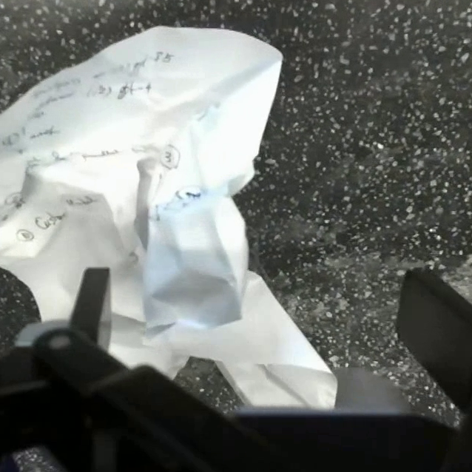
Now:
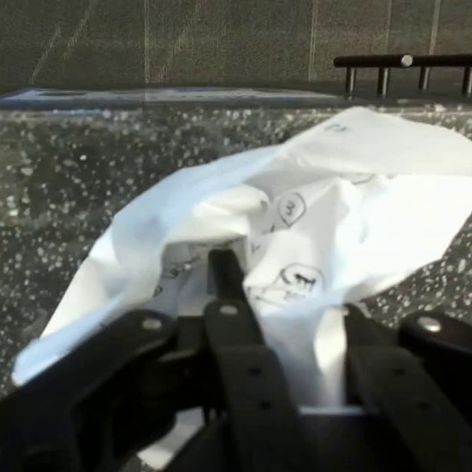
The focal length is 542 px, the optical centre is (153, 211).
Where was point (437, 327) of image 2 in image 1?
on the gripper
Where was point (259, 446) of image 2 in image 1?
on the gripper
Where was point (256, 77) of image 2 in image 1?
out of view
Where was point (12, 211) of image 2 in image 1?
out of view
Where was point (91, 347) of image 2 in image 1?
on the gripper
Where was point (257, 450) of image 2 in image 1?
on the gripper
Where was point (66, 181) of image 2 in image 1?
out of view
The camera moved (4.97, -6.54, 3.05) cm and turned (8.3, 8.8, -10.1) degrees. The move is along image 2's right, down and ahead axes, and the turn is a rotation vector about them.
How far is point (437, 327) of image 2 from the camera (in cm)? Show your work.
Match in image 1: it moves with the camera, so can't triangulate
Depth ≈ 11.7 cm
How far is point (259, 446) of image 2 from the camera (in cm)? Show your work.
Match in image 1: it moves with the camera, so can't triangulate
Depth ≈ 7.6 cm
